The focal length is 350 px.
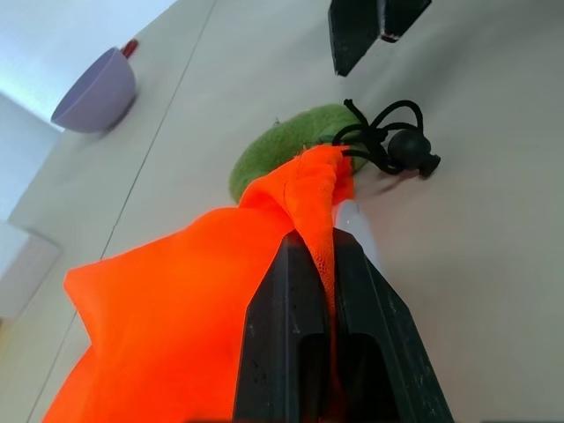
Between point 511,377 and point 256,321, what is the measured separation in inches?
3.07

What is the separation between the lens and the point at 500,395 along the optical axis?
9.4 cm

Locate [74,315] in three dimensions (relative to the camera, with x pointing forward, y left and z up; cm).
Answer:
(27.1, 16.2, -8.0)

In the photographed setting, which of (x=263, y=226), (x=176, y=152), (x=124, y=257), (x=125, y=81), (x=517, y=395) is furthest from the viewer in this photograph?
(x=125, y=81)

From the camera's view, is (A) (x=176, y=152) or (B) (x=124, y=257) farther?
(A) (x=176, y=152)

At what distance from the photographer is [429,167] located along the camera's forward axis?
14.4 centimetres

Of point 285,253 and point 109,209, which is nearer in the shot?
point 285,253

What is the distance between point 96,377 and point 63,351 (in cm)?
13.2

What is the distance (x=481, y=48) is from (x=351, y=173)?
0.087m

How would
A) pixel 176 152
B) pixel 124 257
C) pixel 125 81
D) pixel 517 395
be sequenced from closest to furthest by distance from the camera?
pixel 517 395
pixel 124 257
pixel 176 152
pixel 125 81

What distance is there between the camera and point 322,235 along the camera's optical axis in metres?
0.080

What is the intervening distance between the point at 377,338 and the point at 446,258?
0.244ft

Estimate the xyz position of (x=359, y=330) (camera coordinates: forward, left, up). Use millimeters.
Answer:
(62, -14, -21)

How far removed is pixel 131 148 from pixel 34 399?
0.840ft

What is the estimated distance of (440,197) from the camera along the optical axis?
138mm

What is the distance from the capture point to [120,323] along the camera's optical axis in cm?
15.1

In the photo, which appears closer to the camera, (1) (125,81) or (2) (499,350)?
(2) (499,350)

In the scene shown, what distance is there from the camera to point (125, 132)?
1.454 feet

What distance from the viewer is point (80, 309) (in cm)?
18.1

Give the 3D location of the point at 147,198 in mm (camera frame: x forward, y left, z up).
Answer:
(303, 117, 13)

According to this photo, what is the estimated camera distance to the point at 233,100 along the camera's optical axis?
0.302 metres

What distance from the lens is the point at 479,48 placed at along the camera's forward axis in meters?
0.164

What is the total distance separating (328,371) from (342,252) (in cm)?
2.4
